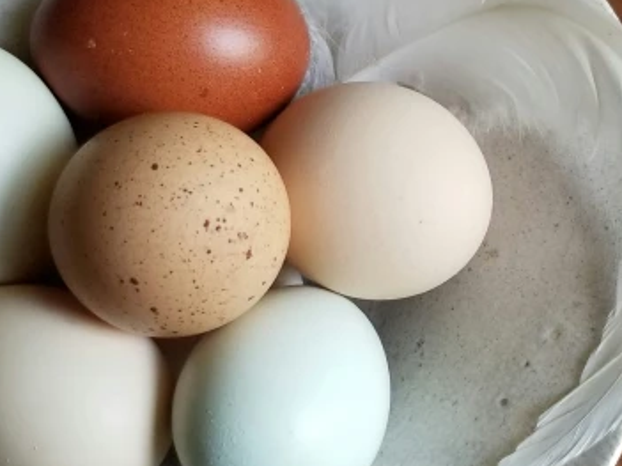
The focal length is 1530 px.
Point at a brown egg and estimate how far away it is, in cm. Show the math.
Location: (172, 34)
Endpoints: (31, 31), (307, 41)
Size in the image = √((307 - 31)² + (41 - 31)²) = 276 px
Actual size ≈ 5.8 cm
Distance = focal length · actual size / size in the image = 1530 · 5.8 / 276 = 32.2 cm
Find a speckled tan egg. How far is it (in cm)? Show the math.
Location: (169, 224)
Endpoints: (48, 234), (289, 211)
Size in the image = √((289 - 48)² + (234 - 211)²) = 242 px
Actual size ≈ 4.7 cm
Distance = focal length · actual size / size in the image = 1530 · 4.7 / 242 = 29.7 cm
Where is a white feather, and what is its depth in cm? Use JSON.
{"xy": [559, 84], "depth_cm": 34.0}
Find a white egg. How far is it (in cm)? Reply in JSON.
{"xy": [48, 396], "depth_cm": 30.2}
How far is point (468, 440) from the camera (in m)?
0.33
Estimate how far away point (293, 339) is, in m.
0.31
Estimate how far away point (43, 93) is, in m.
0.32
